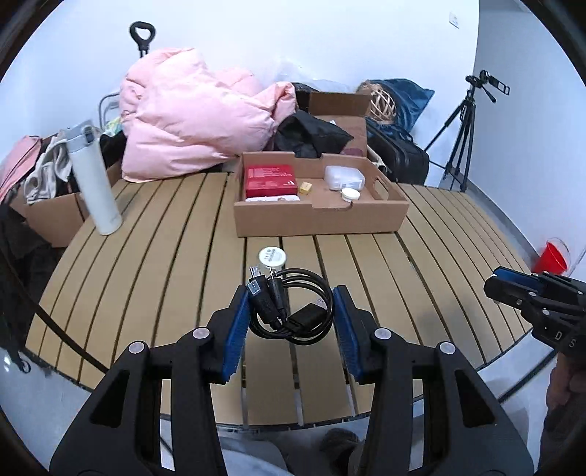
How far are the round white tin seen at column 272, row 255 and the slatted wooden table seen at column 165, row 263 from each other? 16.7 cm
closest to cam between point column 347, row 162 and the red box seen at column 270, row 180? the red box seen at column 270, row 180
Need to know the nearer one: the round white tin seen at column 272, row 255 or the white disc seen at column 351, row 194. the round white tin
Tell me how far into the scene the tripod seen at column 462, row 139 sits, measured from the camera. 82.2 cm
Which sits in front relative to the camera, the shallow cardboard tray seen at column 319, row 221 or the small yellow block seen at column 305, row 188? the shallow cardboard tray
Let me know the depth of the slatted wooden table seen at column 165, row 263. 30.5 cm
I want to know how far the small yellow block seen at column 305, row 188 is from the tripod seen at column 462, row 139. 98.4 cm
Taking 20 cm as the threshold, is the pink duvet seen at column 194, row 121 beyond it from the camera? yep
